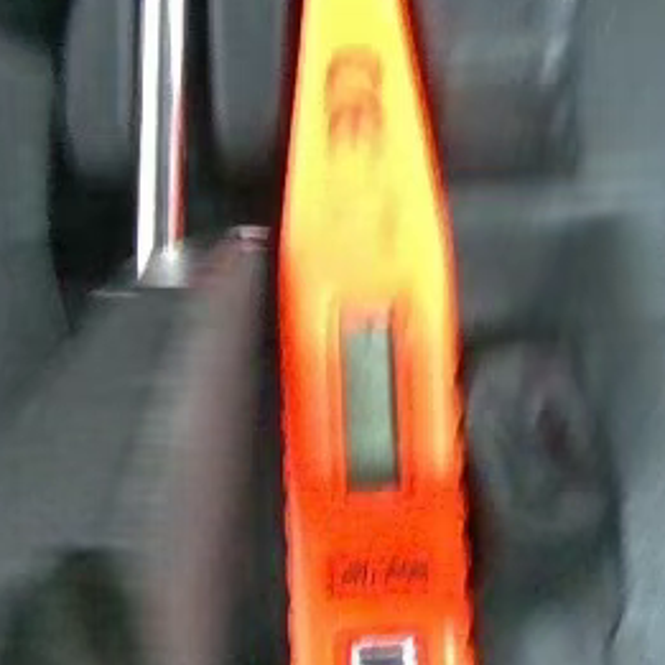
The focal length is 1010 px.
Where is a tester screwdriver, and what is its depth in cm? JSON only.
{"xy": [370, 357], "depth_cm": 9.9}
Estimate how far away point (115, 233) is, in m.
0.11
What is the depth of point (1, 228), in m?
0.10
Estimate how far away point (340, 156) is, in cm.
10.3
